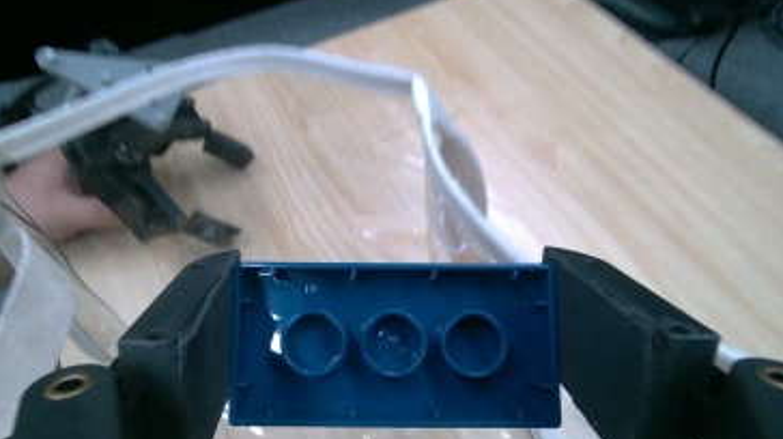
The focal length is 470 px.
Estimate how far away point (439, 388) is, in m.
0.089
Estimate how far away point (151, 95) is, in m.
0.212
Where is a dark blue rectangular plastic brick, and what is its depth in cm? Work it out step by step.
Location: (379, 345)
Endpoints: (235, 344), (556, 346)
Size in the image = √((556 - 235)² + (346 - 344)²) = 321 px
True size ≈ 6.1 cm
Distance = focal length × true size / size in the image = 470 × 6.1 / 321 = 8.9 cm
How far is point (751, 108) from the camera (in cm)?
127.1
